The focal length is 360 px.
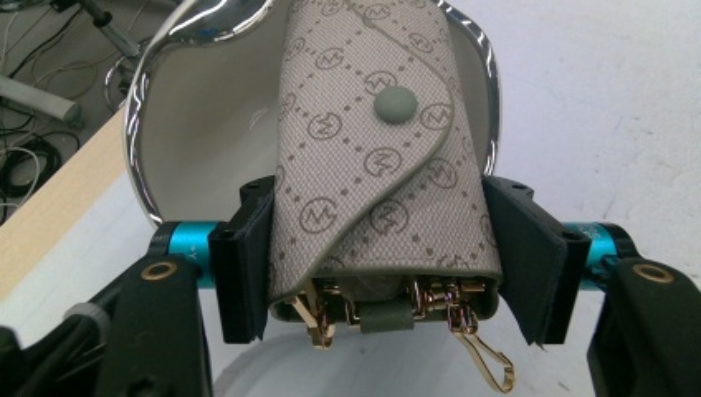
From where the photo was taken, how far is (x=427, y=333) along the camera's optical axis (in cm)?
17.0

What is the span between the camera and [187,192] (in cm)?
12.3

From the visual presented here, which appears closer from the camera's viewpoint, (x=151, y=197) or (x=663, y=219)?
(x=151, y=197)

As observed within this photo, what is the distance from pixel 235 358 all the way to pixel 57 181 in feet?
0.716

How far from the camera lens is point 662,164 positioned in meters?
0.186

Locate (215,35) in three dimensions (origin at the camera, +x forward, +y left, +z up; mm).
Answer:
(111, 42, 51)

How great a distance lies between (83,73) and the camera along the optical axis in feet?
4.189

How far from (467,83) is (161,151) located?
0.110m

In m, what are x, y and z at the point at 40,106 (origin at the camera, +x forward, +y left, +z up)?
(1.147, 1.000, 0.296)

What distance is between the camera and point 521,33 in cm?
23.6

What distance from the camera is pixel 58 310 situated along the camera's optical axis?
20.8 cm

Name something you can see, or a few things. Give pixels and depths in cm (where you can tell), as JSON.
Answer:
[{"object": "white bowl", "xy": [205, 141], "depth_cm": 13.0}, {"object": "key pouch", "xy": [376, 156]}]

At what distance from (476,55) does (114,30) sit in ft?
3.458

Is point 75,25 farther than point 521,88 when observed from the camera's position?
Yes

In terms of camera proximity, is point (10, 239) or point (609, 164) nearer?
point (609, 164)

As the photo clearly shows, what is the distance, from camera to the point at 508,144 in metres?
0.204

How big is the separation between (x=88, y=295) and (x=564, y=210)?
10.64 inches

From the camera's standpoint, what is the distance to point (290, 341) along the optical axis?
0.584 ft
